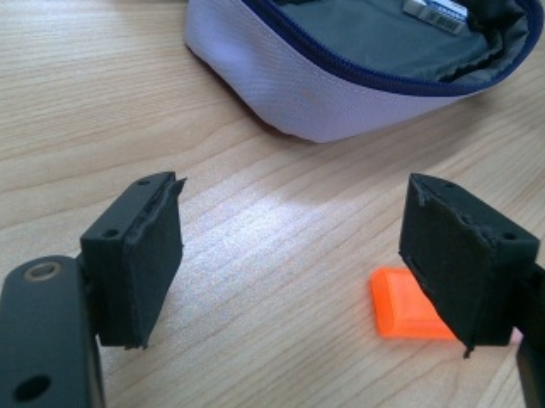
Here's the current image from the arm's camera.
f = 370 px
Of the orange highlighter at (406, 306) and pixel (372, 119), which is a longer way from the camera? Tell me briefly.
Farther: pixel (372, 119)

Less than 0.072 m between the lens and pixel (385, 283)? (Y/N)
N

Judging by depth only, is pixel (513, 126) nearer to the viewer than pixel (232, 123)? (Y/N)
N

Estimate depth: pixel (321, 266). Tell me briefly.
0.140 m.

